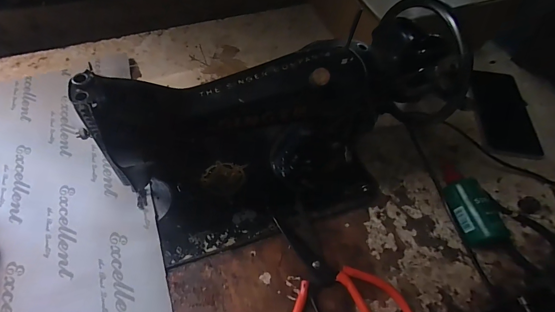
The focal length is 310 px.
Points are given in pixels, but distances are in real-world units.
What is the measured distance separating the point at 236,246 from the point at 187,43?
1.231 feet

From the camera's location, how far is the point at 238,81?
0.273 m

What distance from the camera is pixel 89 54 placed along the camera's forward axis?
51.2 cm

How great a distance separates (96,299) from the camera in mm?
317

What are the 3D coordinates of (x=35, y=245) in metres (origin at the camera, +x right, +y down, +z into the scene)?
(-0.276, 0.102, 0.336)

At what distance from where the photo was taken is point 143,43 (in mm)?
539

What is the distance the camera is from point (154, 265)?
0.342 m

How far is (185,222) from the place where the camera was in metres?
0.375

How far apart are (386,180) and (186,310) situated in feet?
0.969

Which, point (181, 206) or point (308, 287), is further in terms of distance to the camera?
point (181, 206)

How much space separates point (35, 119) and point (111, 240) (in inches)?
9.29

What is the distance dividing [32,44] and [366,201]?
2.203ft

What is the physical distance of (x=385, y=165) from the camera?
45.2 cm

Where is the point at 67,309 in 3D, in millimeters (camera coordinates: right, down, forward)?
(-216, 158, 308)

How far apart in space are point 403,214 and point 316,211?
11.1 centimetres

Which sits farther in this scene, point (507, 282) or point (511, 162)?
point (511, 162)

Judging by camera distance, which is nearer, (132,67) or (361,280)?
(361,280)

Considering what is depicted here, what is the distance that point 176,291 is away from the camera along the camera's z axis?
1.091 ft

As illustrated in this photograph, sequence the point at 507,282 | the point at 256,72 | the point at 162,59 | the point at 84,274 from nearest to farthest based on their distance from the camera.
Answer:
the point at 256,72, the point at 84,274, the point at 507,282, the point at 162,59

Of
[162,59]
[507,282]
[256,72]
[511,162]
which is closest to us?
[256,72]

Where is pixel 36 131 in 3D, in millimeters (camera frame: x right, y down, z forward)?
(-345, -35, 419)

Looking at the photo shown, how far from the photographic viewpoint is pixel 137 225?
14.21 inches

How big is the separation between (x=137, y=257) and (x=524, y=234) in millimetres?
462
